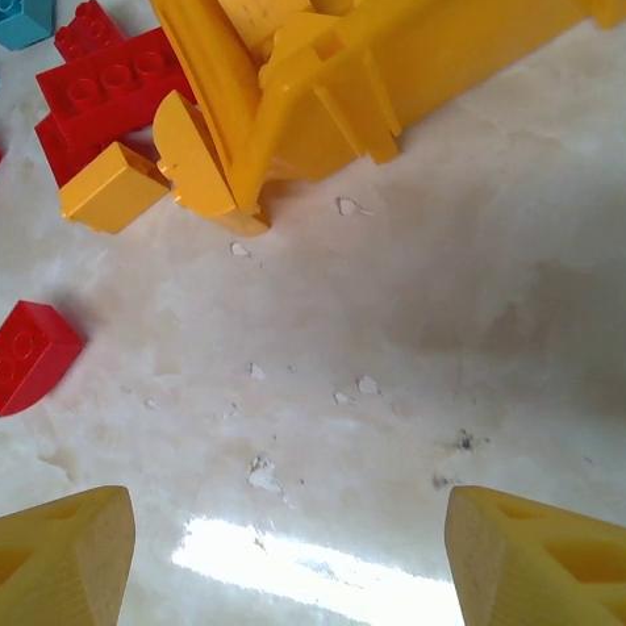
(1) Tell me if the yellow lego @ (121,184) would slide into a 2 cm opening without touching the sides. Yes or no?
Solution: no
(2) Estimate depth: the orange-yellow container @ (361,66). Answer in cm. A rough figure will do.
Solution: 14 cm
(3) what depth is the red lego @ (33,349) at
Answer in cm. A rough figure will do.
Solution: 24 cm
